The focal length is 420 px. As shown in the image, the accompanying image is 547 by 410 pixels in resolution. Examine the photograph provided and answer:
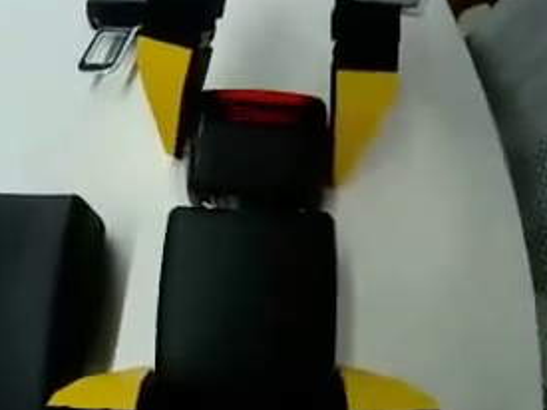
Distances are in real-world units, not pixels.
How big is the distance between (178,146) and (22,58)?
119 mm

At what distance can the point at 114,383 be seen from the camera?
0.095 metres

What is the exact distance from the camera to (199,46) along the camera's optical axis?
14.3 centimetres

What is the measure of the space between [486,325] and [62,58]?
0.238 m

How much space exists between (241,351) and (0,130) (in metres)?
0.158

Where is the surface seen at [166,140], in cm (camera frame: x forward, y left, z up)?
(16.6, 4.4, 2.6)

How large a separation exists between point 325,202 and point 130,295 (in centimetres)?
8.2

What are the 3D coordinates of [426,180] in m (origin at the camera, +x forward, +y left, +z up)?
(0.174, -0.066, 0.010)

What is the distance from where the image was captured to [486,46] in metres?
0.226

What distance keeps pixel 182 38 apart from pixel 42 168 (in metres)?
0.085

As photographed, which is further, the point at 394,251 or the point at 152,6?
the point at 394,251

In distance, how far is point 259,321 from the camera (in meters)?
0.111

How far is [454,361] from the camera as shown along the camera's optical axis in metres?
0.139

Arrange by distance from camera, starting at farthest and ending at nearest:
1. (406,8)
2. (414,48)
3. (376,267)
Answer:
(414,48), (376,267), (406,8)

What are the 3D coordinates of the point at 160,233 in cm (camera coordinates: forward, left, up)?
(15.5, 4.2, -1.1)

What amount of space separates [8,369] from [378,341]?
12.2cm

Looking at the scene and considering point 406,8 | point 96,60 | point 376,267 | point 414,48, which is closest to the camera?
point 406,8

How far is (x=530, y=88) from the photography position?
7.94 inches

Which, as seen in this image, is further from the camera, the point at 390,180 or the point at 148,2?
the point at 390,180

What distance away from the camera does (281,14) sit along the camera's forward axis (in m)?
0.221

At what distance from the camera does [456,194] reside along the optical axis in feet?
0.566

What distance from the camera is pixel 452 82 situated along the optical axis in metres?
0.205

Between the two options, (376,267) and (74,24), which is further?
(74,24)
